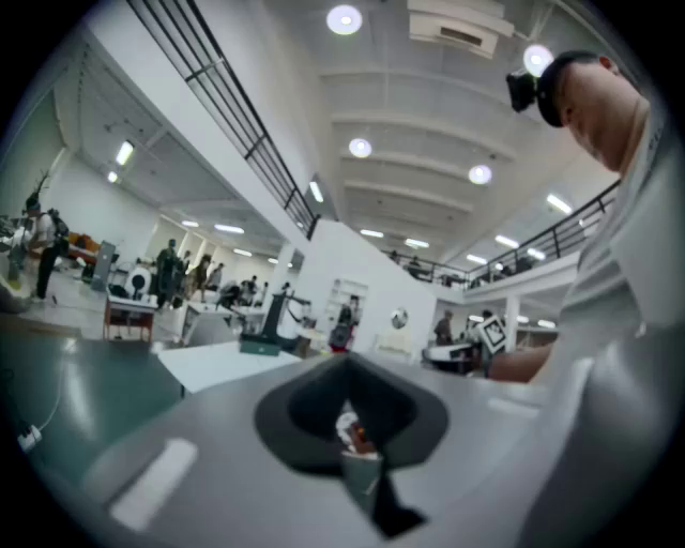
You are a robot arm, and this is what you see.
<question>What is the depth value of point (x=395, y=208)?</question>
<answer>Roughly 6.714 metres.</answer>
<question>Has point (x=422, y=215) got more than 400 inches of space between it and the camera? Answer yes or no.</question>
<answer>No.</answer>
